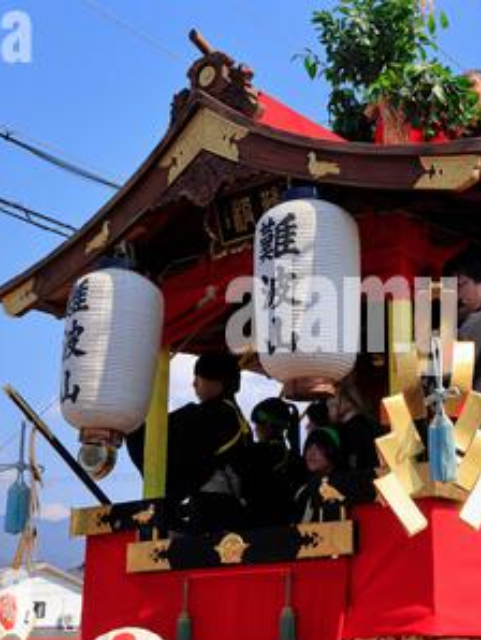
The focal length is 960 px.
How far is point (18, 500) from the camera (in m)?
6.039
